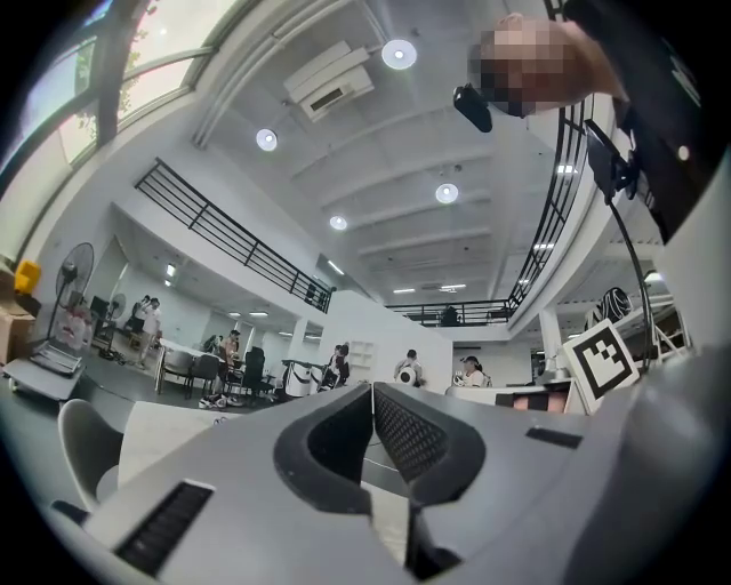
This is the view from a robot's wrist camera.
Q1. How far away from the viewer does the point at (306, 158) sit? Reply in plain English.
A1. 3.72m, roughly.

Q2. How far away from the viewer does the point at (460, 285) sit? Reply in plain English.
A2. 7.61m, roughly.

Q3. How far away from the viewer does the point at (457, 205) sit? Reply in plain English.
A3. 4.35m, roughly.

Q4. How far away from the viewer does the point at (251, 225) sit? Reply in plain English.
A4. 3.50m, roughly.

